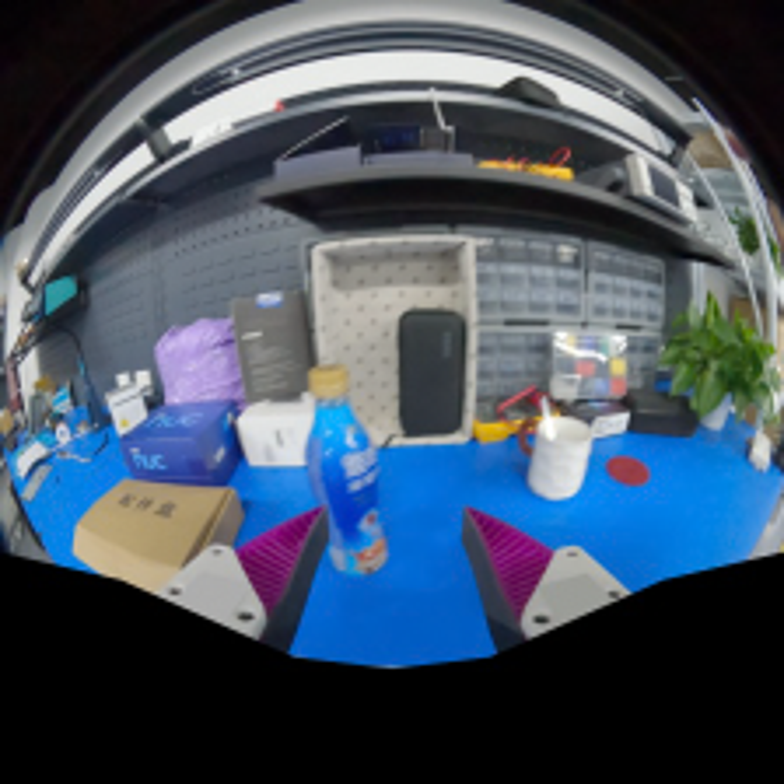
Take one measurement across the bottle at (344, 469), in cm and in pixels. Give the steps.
Real size ~ 5.4 cm
Endpoints: (309, 474), (375, 466)
Apparent size = sqrt((375 - 309)**2 + (474 - 466)**2) = 66 px
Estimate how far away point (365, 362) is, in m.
0.555
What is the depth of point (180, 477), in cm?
38.0
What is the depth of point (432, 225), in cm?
55.1
